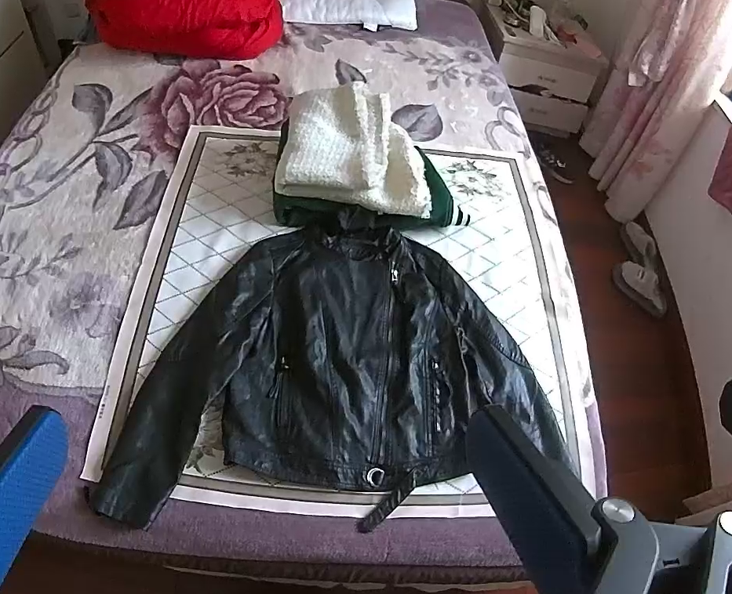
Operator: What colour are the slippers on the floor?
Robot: White or light grey
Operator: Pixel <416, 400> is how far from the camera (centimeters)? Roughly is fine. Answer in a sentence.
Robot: The camera depth at pixel <416, 400> is 94cm.
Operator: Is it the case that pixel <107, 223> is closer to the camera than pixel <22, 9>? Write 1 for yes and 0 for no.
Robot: 1
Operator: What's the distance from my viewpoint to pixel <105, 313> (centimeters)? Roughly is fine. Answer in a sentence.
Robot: The camera depth at pixel <105, 313> is 94cm.
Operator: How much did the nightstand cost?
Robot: I can't tell the nightstand's price from the photo.
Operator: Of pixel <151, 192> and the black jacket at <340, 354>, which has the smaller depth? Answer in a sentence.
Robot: For pixel <151, 192> versus the black jacket at <340, 354>, closer to the camera is the black jacket at <340, 354>.
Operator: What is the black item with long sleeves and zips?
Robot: A leather-look jacket
